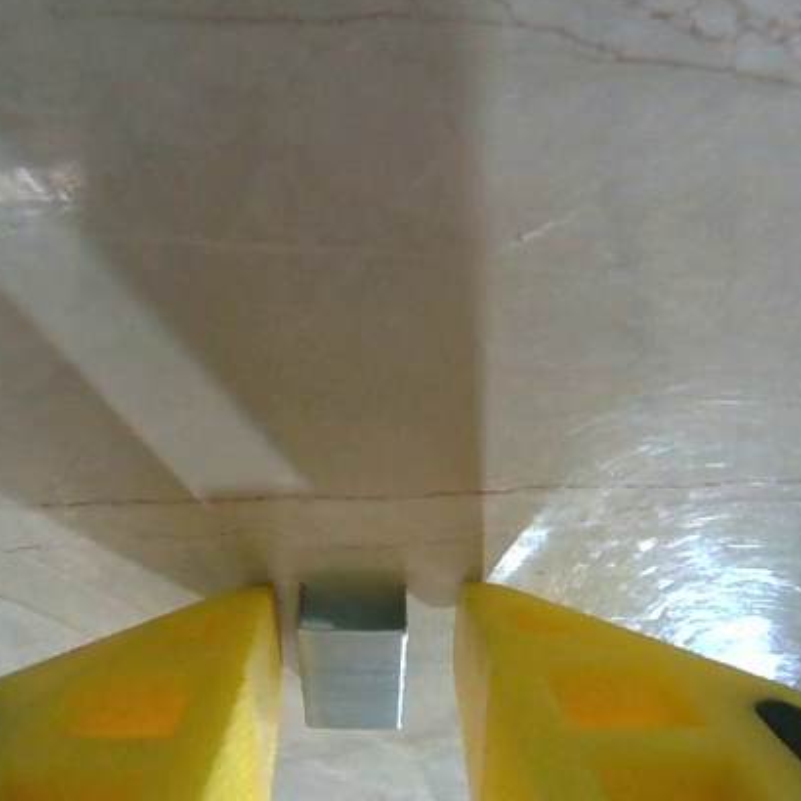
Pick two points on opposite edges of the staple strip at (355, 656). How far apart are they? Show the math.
Real span ≈ 1.2 cm
Edges: (299, 656), (405, 656)
Span in the image = 405 − 299 = 106 px
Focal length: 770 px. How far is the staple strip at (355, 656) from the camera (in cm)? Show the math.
Distance from the camera = focal length × real span ÷ span in the image = 770 × 1.2 ÷ 106 = 8.7 cm
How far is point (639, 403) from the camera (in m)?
0.070
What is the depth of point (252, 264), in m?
0.061
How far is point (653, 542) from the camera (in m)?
0.084
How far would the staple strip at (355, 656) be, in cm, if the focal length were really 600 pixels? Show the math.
Distance from the camera = focal length × real span ÷ span in the image = 600 × 1.2 ÷ 106 = 6.8 cm
